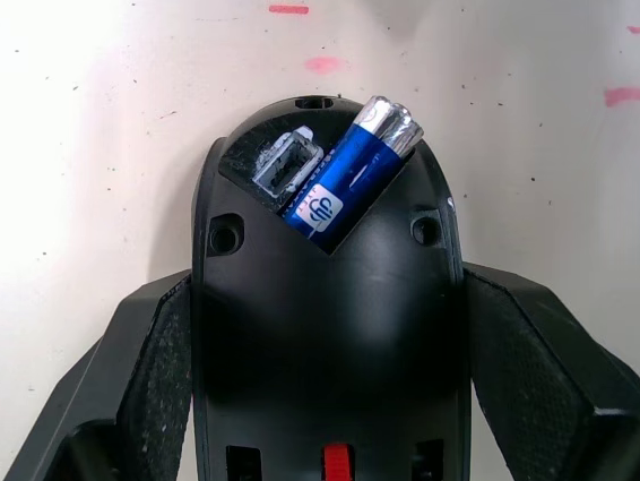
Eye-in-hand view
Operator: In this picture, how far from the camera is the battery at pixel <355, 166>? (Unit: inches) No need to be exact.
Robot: around 3 inches
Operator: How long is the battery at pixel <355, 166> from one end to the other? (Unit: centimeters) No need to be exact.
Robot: around 3 centimeters
